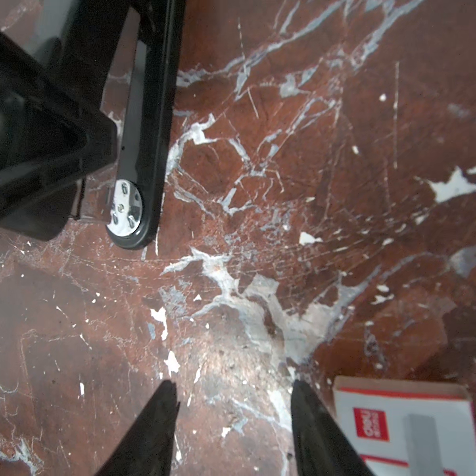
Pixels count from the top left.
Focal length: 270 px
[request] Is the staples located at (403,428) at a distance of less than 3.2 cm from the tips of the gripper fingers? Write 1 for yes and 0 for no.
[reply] 0
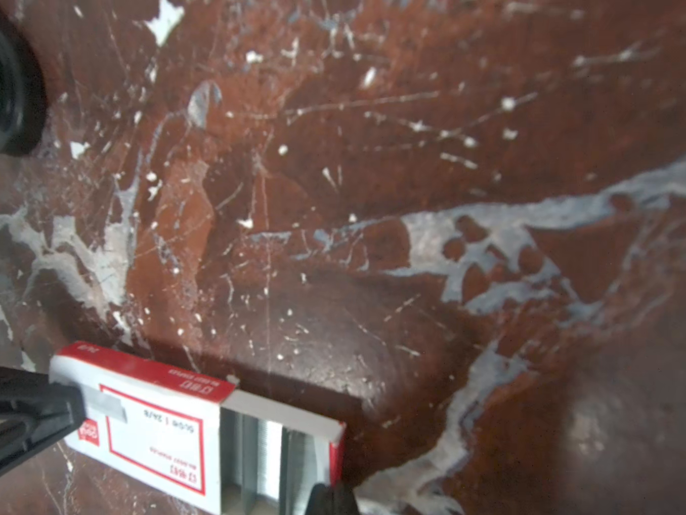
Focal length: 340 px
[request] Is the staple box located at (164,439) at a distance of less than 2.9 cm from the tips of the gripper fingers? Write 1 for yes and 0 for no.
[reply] 0
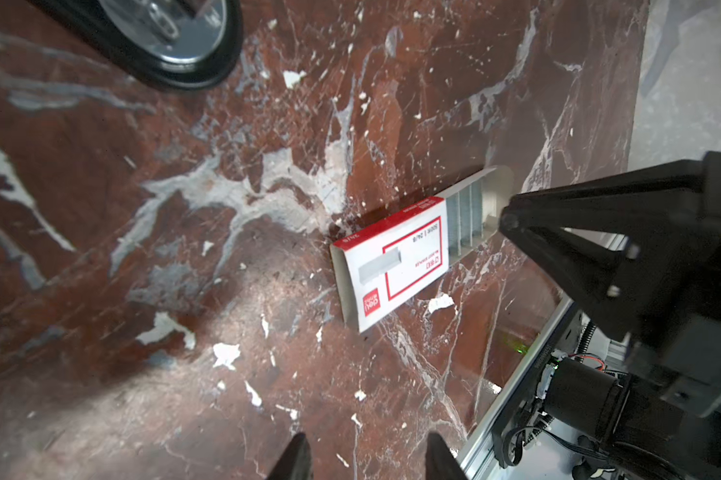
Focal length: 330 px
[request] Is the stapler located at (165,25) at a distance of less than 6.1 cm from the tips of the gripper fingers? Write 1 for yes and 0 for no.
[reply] 0
